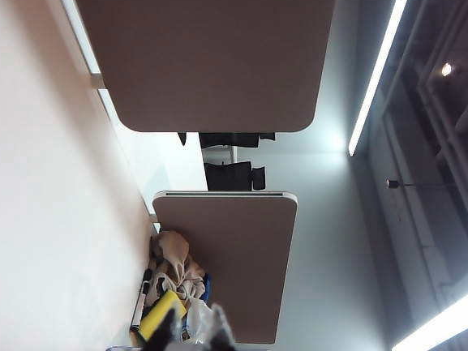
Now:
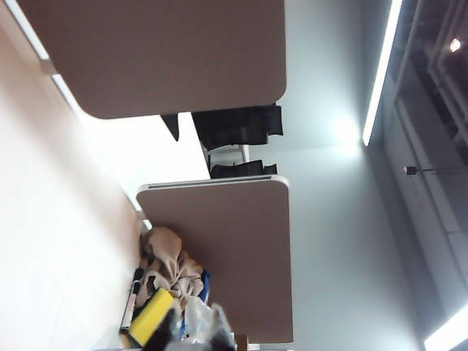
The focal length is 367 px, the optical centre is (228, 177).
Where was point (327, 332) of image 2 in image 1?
[299, 334]
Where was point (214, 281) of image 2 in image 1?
[214, 284]
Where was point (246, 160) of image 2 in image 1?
[235, 160]
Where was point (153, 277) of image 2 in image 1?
[162, 279]
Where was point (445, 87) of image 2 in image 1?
[432, 107]
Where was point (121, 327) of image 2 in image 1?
[131, 325]
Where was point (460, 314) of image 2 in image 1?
[428, 325]
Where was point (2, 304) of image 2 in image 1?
[49, 304]
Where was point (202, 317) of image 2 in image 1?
[203, 318]
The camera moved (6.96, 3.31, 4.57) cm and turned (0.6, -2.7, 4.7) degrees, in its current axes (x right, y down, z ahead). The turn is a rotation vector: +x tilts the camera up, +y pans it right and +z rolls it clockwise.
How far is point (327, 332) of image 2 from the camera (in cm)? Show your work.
In image 1: (299, 334)
Lens distortion: small
Corrected for the turn = (299, 334) rotated by (-0.6, 2.7, -4.7) degrees = (331, 333)
Shift in x = 331 − 327 = 4 px, too small to triangulate
Depth ≈ 468.8 cm
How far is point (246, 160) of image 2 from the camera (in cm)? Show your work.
In image 1: (235, 160)
Lens distortion: small
Corrected for the turn = (235, 160) rotated by (-0.6, 2.7, -4.7) degrees = (251, 163)
Shift in x = 251 − 246 = 5 px, too small to triangulate
Depth ≈ 578.8 cm
